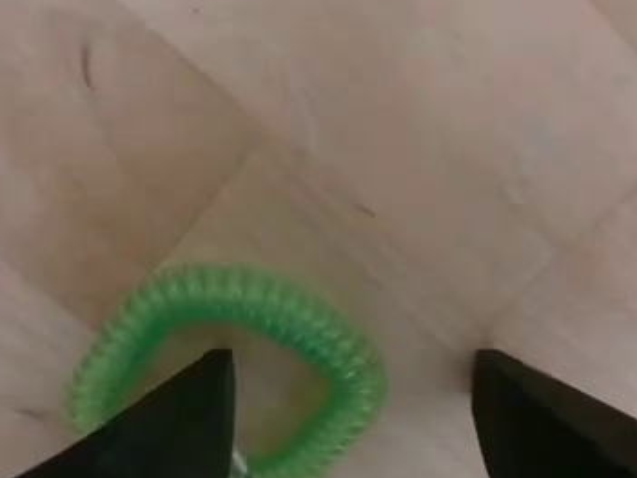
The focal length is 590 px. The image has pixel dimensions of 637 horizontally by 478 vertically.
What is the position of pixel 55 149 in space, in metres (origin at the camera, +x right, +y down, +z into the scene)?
(-0.043, -0.014, 0.094)

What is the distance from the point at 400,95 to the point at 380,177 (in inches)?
0.52

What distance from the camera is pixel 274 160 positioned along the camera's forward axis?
0.096m

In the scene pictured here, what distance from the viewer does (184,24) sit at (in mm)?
89

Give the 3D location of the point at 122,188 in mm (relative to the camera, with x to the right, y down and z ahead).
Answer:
(-33, -8, 97)

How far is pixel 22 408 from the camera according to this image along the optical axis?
109 millimetres

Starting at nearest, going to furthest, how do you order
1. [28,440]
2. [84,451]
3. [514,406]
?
1. [84,451]
2. [514,406]
3. [28,440]

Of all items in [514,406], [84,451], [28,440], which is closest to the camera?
[84,451]

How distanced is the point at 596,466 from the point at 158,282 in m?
0.071

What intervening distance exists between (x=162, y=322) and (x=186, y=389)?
0.062ft

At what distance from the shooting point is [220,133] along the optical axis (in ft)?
0.311

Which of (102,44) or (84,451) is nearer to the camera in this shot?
(84,451)

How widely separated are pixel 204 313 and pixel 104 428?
3.1 centimetres

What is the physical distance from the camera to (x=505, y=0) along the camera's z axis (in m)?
0.091

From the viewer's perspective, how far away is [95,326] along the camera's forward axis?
0.104 metres

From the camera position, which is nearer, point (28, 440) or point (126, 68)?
point (126, 68)

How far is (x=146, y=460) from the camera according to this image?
2.46 inches

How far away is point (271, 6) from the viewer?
8.9 cm

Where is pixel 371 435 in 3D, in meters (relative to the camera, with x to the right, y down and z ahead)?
(0.010, 0.038, 0.111)

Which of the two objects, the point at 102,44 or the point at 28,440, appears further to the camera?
the point at 28,440

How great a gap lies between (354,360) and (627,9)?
0.229ft

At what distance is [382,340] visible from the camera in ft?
0.345

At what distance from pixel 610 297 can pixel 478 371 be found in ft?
0.091
